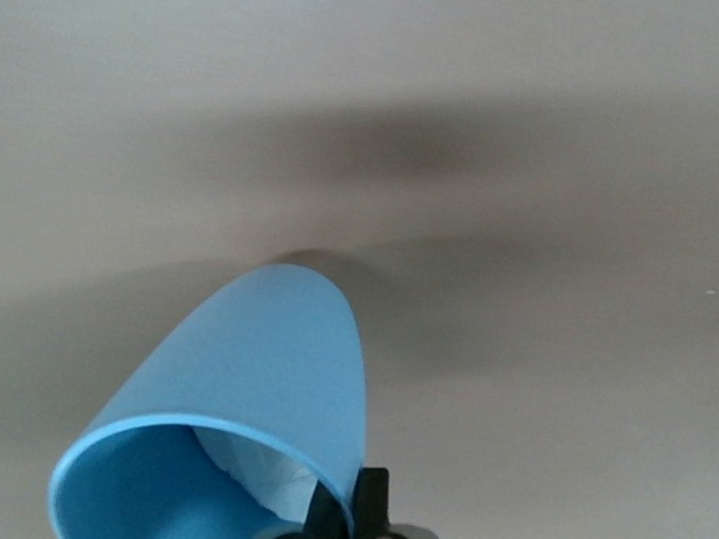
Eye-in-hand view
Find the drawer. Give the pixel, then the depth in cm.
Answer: I can't spot any drawer.
i need the depth for the blue cup near (259, 353)
Reply in plain English.
Answer: By my estimate, the blue cup near (259, 353) is 15.4 centimeters from the camera.
